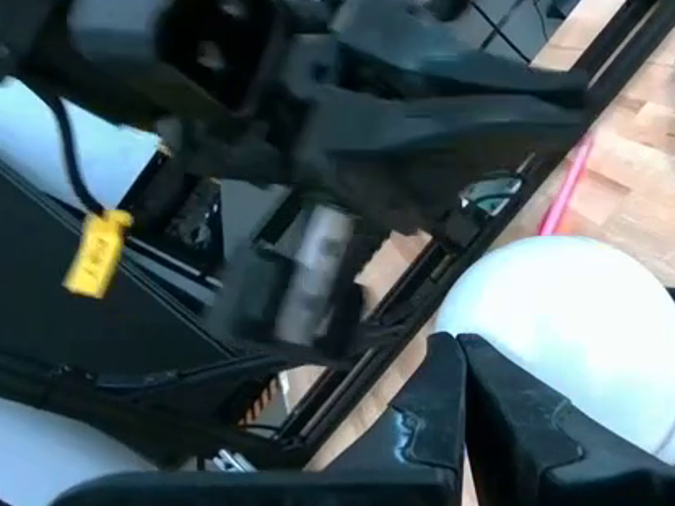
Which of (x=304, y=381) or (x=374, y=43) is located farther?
(x=304, y=381)

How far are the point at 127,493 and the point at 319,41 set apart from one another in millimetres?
128

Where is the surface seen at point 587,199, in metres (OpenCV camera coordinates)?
(0.214, -0.046, 0.428)

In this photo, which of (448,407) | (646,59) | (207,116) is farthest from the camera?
(646,59)

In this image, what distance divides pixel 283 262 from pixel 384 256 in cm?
45.3

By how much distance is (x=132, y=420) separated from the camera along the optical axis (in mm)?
523

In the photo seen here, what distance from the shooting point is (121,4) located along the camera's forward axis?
13.6 cm

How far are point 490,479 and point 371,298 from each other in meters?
0.502

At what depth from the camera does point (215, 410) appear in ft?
1.876

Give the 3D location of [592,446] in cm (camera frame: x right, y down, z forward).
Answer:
(3.0, 2.3, 5.9)

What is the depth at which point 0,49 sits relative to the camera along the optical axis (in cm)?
17.2

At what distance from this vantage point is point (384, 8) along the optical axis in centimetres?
13.4

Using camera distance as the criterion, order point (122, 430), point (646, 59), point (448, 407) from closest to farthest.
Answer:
point (448, 407)
point (646, 59)
point (122, 430)

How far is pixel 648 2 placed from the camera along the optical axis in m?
0.455

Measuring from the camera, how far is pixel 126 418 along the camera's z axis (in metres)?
0.522

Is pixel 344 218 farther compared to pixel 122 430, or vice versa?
pixel 122 430

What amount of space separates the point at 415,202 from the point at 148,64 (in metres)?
0.076

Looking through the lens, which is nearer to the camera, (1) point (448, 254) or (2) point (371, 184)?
(2) point (371, 184)

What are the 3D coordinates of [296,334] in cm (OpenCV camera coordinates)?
(-1.1, 2.4, 15.7)

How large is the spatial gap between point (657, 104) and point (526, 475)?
454mm

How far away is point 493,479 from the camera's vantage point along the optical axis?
0.250ft

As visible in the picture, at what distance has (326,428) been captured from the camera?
544mm

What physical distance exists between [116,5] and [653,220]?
37.7 cm
